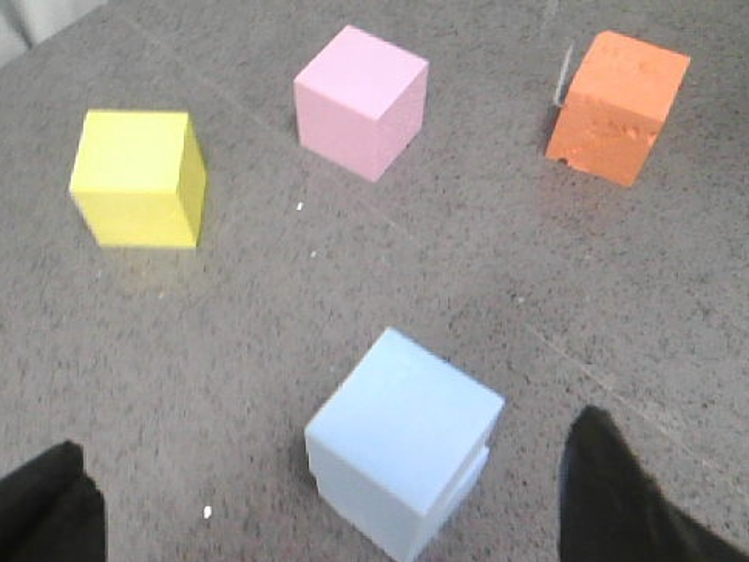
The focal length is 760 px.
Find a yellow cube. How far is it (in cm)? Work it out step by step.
Position in the image: (139, 173)
Endpoints: (136, 246), (139, 112)
Size in the image = sqrt((139 - 136)^2 + (246 - 112)^2) = 134 px
True size ≈ 8.1 cm
Distance from the camera = focal length * true size / size in the image = 760 * 8.1 / 134 = 45.9 cm
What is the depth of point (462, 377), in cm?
31.1
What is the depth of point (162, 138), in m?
0.448
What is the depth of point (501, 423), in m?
0.426
